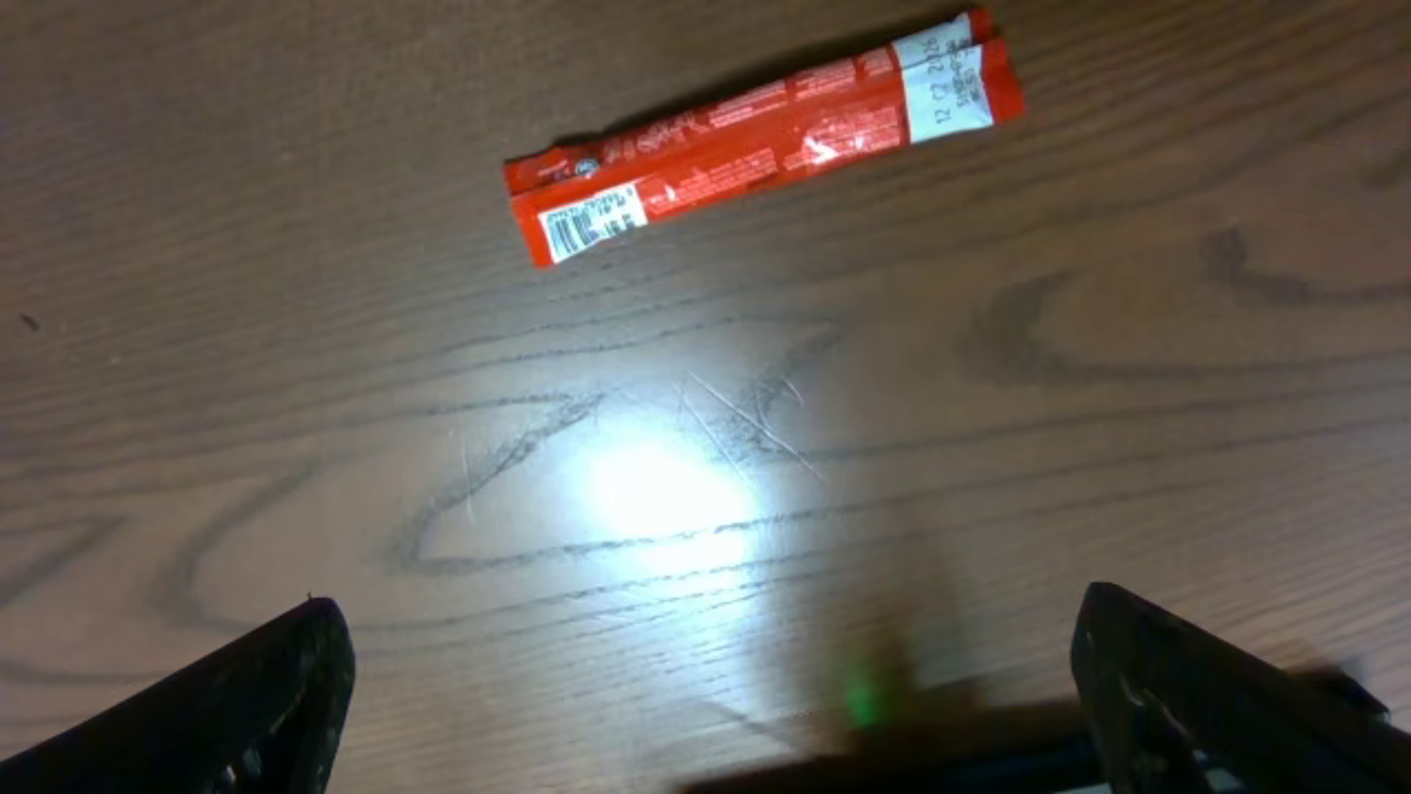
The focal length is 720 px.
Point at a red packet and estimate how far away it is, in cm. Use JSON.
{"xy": [922, 89], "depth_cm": 20.8}
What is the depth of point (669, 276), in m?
0.24
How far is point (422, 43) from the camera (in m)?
0.21
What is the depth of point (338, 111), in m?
0.22
